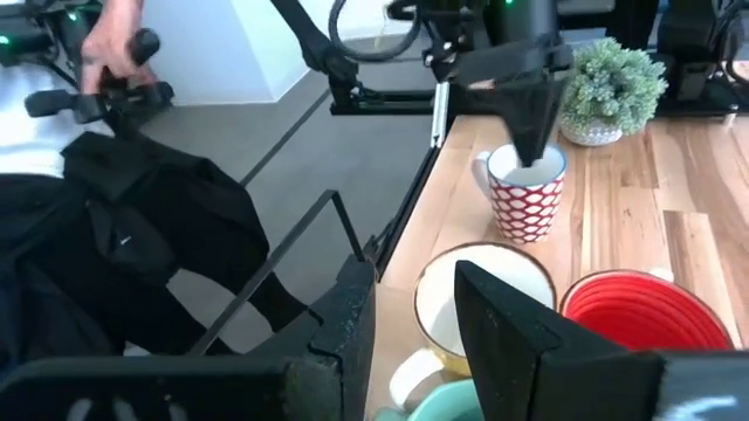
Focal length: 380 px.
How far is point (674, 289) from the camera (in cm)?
23.7
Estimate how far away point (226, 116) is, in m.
3.223
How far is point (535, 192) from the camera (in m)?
0.398
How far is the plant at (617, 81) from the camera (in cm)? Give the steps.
True size ≈ 10.0 cm
Edges: (607, 124), (625, 49)
Apparent size = sqrt((625 - 607)^2 + (124 - 49)^2) = 77 px
Depth = focal length * true size / apparent size = 380 * 10.0 / 77 = 49.4 cm
